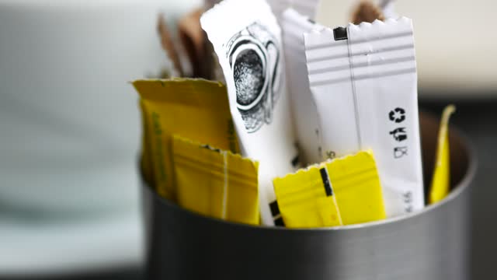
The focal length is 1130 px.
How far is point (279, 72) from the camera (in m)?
0.25
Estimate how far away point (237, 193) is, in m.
0.24
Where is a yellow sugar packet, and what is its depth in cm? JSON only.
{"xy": [184, 119], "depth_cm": 25.3}
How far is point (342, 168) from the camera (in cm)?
23.6
